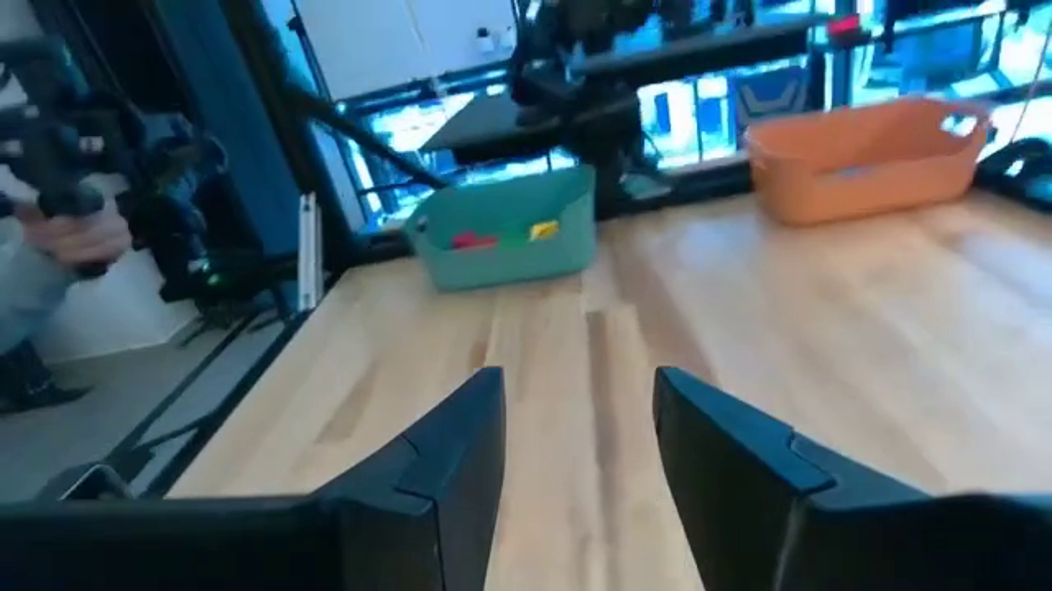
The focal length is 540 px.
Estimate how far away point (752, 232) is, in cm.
55.5
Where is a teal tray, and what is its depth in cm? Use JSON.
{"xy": [490, 210], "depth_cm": 65.2}
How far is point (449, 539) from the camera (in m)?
0.064
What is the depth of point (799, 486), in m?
0.060
